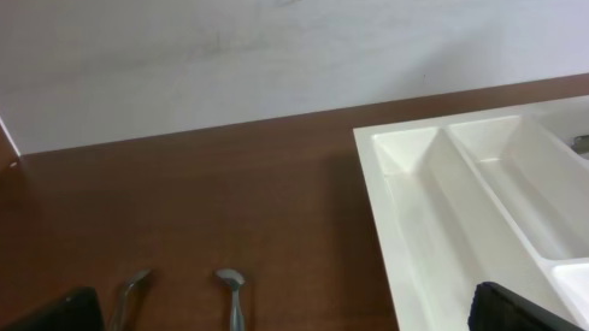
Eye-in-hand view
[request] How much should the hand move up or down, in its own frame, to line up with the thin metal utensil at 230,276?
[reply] 158 mm down
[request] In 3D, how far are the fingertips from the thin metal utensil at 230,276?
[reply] 250 mm
